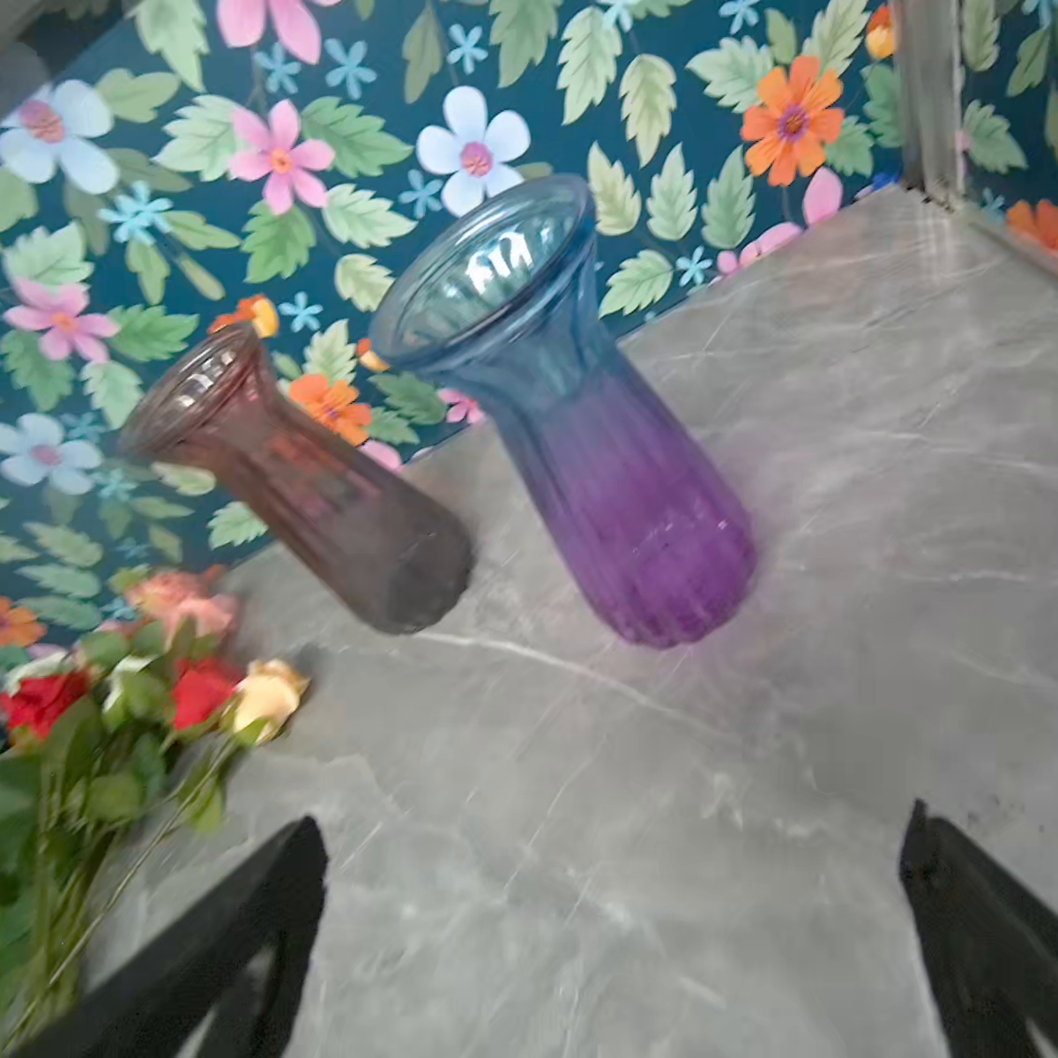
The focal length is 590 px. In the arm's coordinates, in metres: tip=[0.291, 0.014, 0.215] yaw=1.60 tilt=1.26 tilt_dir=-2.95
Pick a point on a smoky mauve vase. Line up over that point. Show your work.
Smoky mauve vase: pixel (314, 512)
Going straight down, the gripper lands at: (840, 1012)
Offset right in the image: about -0.243 m
Offset up in the image: about 0.236 m
Image right, in the arm's axes = (cos(yaw), sin(yaw)) = (cos(1.60), sin(1.60)) = (-0.029, 1.000)
Image up, in the arm's axes = (-sin(yaw), cos(yaw)) = (-1.000, -0.029)
Move = offset right * image right + offset up * image up = -0.243 * (-0.029, 1.000) + 0.236 * (-1.000, -0.029) = (-0.229, -0.250) m
Target = tip + move = (0.291, 0.014) + (-0.229, -0.250) = (0.062, -0.236) m
Length of the move = sqrt((-0.229)^2 + (-0.250)^2) = 0.339 m
Lined up before the move (within 0.02 m)? 0.339 >= 0.02, so no
